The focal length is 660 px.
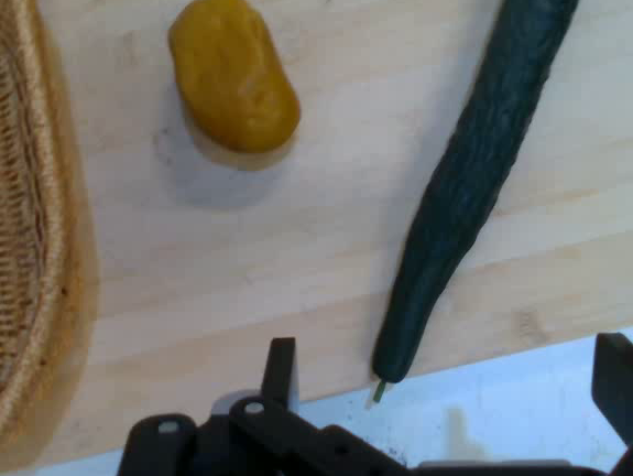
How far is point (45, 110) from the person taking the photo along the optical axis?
0.320m

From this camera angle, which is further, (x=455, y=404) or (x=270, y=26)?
(x=270, y=26)

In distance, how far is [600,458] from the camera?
1.106 feet

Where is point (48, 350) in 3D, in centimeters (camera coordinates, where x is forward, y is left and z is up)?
(32.6, 13.0, -5.5)

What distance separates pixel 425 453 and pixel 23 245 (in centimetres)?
24.4

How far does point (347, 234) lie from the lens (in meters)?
0.372

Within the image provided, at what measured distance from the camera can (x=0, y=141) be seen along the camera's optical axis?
382 millimetres

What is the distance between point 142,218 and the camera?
38.6 cm

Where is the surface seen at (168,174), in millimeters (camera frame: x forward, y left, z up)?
(390, 86, 37)

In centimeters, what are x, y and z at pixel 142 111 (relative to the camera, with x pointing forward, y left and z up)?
(40.0, 10.4, 7.5)

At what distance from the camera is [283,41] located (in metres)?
0.403

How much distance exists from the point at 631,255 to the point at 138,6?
12.68 inches

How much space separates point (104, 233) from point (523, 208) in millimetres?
236

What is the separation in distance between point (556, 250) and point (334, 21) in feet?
0.611

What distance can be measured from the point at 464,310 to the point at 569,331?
54mm

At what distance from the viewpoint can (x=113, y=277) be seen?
1.244 ft

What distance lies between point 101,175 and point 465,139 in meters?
0.209

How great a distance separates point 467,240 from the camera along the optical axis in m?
0.340

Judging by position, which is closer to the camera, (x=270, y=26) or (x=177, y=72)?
(x=177, y=72)

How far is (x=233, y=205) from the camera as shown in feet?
1.255
